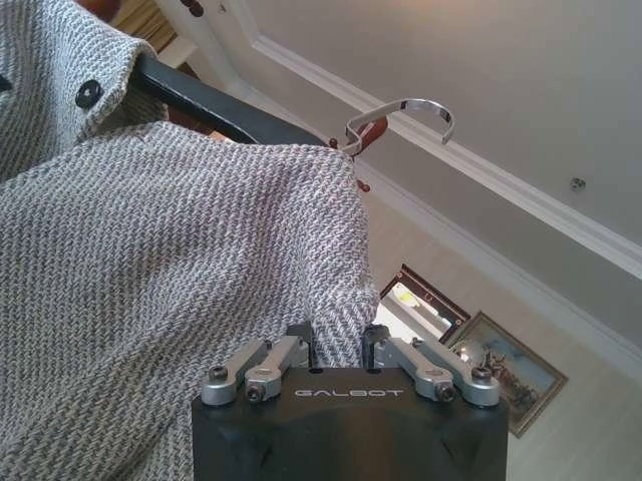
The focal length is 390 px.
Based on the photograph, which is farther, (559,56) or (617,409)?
(617,409)

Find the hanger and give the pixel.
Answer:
(216, 103)

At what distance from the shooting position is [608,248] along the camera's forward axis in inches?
94.59

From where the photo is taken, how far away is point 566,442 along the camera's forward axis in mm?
2901

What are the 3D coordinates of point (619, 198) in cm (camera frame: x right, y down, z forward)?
(165.6, -24.5, 212.8)

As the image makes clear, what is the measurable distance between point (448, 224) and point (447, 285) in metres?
0.597

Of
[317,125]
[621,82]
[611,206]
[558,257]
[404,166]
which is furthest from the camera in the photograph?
[317,125]

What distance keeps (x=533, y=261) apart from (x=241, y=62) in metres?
3.851

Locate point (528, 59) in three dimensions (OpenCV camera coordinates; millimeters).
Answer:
(1022, -891, 1881)

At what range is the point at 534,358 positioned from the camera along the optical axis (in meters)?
3.156

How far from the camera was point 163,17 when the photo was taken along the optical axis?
463.6 centimetres

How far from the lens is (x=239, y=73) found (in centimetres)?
515.6

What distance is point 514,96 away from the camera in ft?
6.962

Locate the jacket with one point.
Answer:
(162, 272)

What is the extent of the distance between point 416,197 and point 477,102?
1.587m

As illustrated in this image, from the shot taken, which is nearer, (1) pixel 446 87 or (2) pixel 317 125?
(1) pixel 446 87

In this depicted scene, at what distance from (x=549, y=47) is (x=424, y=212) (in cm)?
224.0

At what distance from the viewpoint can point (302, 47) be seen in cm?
350.8

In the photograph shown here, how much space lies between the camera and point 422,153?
3103mm
